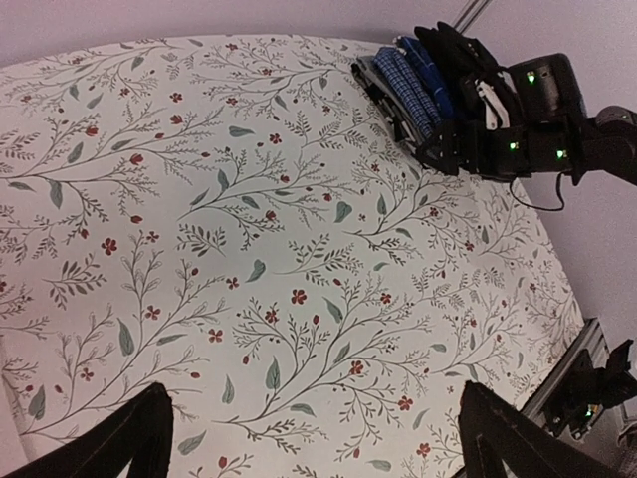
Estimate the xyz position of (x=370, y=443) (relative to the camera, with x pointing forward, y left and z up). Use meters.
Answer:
(0.301, -0.057, -0.215)

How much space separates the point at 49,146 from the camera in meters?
0.298

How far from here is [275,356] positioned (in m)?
0.308

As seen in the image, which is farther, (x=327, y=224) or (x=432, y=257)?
(x=432, y=257)

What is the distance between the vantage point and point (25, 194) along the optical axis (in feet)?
0.883

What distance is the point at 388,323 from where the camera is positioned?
1.203 ft

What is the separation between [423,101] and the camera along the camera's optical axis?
0.439 meters

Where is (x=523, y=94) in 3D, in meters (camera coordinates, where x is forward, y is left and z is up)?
(0.279, -0.210, 0.142)

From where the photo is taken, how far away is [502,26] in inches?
22.91

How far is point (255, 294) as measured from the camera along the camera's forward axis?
326mm

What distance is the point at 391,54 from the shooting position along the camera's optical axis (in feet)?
1.514

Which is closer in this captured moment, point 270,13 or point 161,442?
point 161,442

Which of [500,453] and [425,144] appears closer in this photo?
[500,453]

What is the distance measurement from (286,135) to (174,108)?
5.84 inches

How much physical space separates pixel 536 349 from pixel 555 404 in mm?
103

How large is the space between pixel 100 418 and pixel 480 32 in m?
0.947

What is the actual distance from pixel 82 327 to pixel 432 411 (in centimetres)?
37.7

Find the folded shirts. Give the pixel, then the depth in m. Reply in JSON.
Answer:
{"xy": [410, 89], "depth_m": 0.445}
